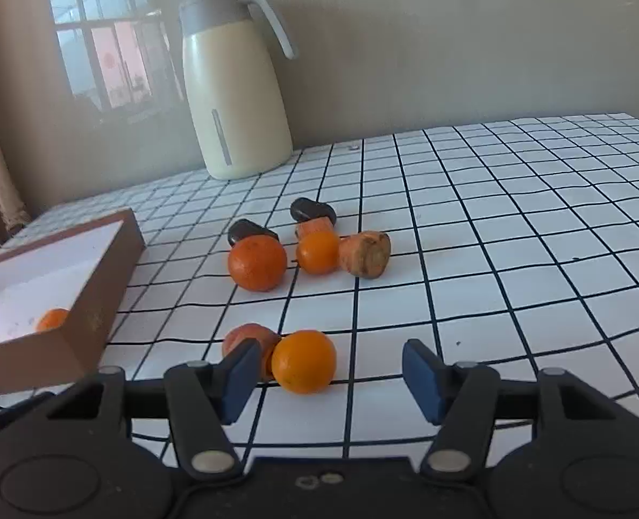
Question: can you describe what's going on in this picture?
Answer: a black two-fingered gripper is reaching over a white surface with a black grid pattern. several round orange fruits or vegetables, some chunky orange pieces and a couple of dark objects are laid out in front of it. there's a shallow brown box with a white inside on the left and a cream jug by the wall at the back.

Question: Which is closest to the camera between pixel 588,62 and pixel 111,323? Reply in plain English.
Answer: That's pixel 111,323.

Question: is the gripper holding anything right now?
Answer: nothing, its jaws are open and empty

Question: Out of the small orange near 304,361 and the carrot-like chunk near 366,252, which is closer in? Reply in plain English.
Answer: The small orange, it seems.

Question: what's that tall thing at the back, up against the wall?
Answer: it's a cream-coloured jug or kettle with a grey top and a pale handle.

